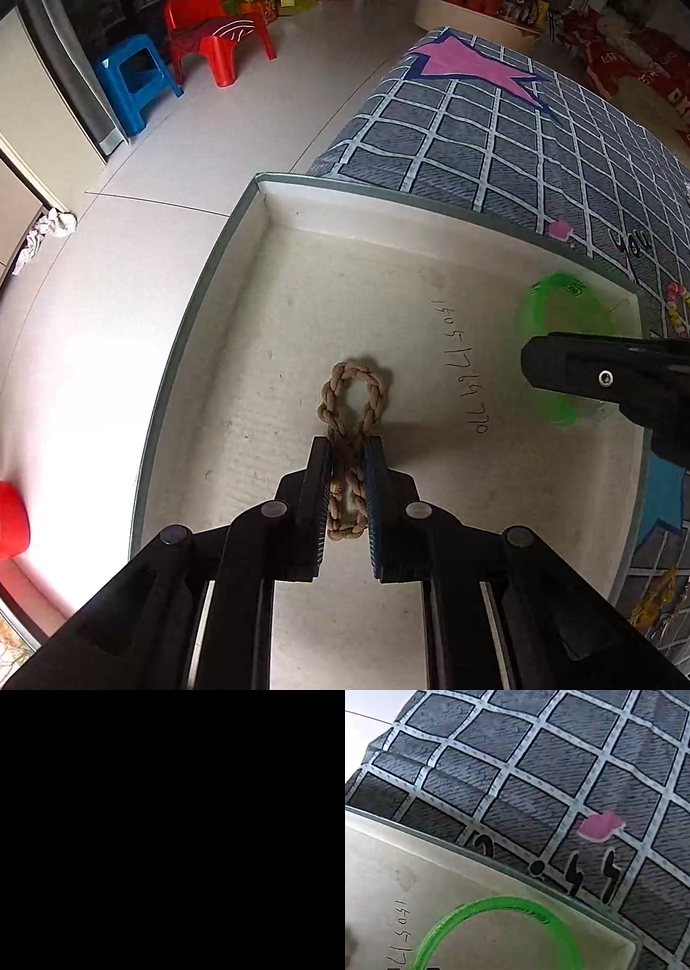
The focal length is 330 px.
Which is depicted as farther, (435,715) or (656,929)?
(435,715)

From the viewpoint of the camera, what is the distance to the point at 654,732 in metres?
0.191

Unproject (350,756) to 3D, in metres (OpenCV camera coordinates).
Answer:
(-0.499, -0.250, 0.916)

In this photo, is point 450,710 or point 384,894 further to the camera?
point 450,710

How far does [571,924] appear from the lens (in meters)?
0.138

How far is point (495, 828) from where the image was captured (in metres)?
0.175

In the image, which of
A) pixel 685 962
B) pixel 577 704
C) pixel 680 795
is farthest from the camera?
pixel 577 704

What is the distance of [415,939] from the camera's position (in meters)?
0.150

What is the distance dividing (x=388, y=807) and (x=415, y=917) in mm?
71

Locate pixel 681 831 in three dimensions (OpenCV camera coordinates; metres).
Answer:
(0.092, -0.004, 0.167)

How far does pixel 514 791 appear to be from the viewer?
0.180 meters

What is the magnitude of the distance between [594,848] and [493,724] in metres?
0.096

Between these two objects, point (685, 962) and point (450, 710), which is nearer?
point (685, 962)

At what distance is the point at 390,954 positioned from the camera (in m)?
0.148

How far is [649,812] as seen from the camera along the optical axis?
0.172 meters

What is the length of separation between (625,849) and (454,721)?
0.427 feet

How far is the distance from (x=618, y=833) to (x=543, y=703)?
0.311 feet

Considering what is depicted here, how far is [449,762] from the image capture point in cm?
18.9

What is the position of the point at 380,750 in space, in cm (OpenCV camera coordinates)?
(-8.8, -5.7, 20.5)

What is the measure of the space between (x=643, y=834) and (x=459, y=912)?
105mm

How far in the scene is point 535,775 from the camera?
18.3 centimetres

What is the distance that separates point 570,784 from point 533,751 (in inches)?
1.17

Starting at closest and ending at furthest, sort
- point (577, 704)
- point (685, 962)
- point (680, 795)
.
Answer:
point (685, 962), point (680, 795), point (577, 704)
